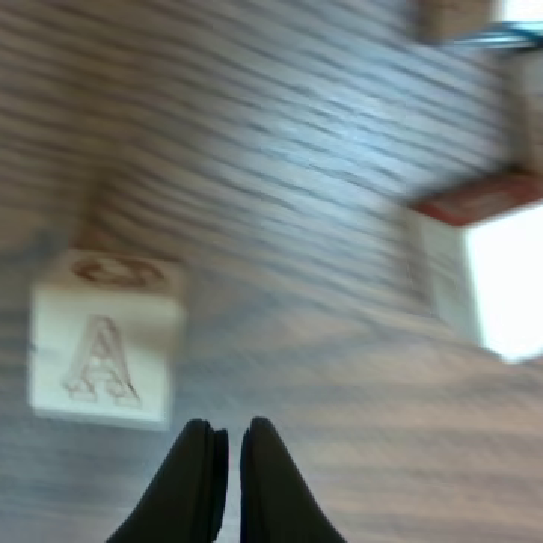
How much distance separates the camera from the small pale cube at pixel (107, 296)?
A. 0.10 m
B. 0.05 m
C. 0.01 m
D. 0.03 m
A
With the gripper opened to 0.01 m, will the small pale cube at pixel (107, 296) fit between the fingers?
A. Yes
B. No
B
